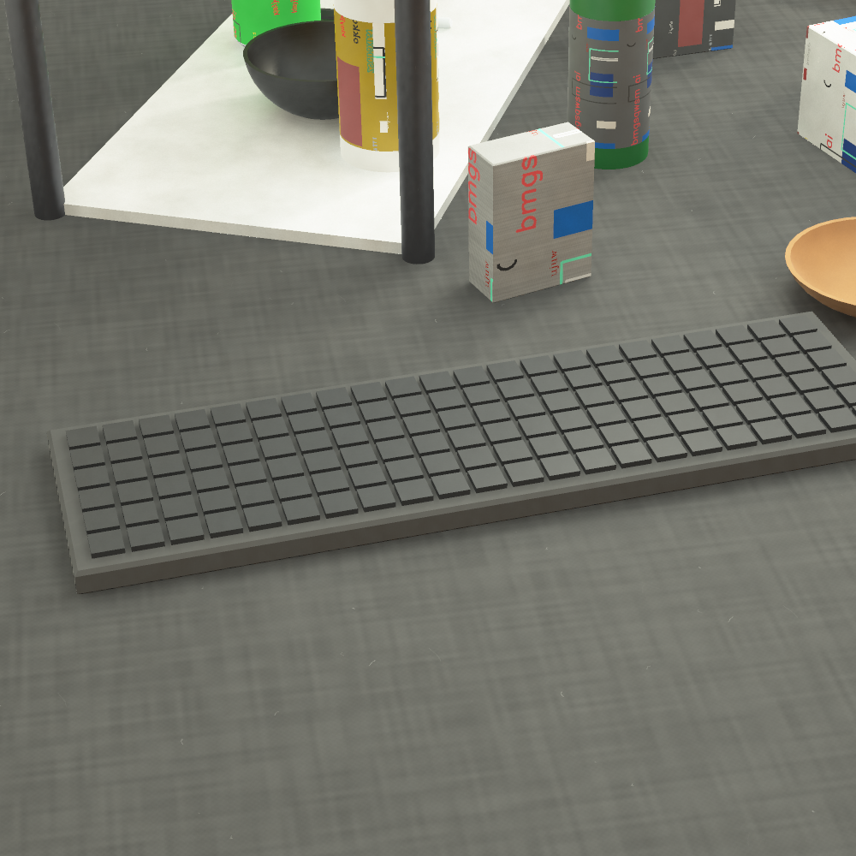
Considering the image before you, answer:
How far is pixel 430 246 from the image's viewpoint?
1202mm

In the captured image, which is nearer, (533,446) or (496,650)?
(496,650)

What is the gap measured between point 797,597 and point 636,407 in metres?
0.15

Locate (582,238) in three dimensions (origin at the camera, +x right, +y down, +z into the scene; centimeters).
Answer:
(9.2, -11.2, 116.8)

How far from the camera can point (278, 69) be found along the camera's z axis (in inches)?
55.03

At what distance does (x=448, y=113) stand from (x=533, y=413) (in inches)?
15.85

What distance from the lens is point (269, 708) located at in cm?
86.5

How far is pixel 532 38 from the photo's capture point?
1482mm

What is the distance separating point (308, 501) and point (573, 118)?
442 millimetres

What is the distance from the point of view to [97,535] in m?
0.95

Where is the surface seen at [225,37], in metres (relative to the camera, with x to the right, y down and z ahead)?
(-0.154, -0.296, 1.495)

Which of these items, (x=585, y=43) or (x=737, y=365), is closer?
(x=737, y=365)

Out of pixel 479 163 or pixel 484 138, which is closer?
pixel 479 163

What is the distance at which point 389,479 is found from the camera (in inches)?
38.84

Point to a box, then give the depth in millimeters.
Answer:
(530, 211), 1140 millimeters

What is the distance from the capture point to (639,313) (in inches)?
45.22

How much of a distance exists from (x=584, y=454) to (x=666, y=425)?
1.99 inches

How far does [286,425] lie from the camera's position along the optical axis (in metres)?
1.03
